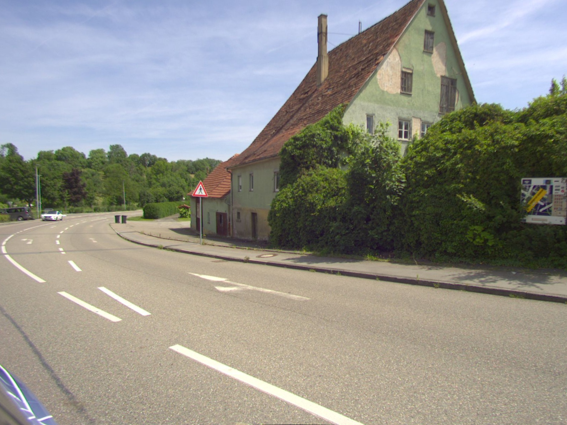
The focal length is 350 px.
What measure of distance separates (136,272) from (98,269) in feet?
5.15

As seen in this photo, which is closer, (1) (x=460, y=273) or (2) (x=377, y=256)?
(1) (x=460, y=273)

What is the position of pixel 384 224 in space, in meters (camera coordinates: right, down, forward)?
(3.11, 0.34, 10.72)

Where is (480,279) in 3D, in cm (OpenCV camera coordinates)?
(404, 133, 710)

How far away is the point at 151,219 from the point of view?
202ft

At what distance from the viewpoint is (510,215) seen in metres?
8.42

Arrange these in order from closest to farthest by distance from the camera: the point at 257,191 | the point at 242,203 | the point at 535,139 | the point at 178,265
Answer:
the point at 535,139 < the point at 178,265 < the point at 257,191 < the point at 242,203

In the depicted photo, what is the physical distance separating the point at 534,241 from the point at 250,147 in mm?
20942

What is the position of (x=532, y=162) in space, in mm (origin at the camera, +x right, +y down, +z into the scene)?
(5875, -1152, 8124)

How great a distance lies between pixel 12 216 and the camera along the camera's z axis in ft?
171

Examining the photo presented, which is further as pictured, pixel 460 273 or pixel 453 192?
pixel 453 192

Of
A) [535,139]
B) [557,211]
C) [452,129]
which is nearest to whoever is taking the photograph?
[557,211]

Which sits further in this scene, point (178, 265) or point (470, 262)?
point (178, 265)

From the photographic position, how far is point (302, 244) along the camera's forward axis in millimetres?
13350

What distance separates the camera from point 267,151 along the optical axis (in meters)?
20.7

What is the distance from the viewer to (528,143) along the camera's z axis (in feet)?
26.9

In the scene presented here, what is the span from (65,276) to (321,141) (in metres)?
10.3

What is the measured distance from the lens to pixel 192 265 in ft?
38.5

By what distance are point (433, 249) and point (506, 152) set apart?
298 cm

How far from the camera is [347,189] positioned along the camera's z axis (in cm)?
1227

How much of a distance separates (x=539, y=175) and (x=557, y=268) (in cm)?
217

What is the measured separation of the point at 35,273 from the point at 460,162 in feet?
39.1

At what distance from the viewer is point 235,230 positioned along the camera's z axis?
25.4m
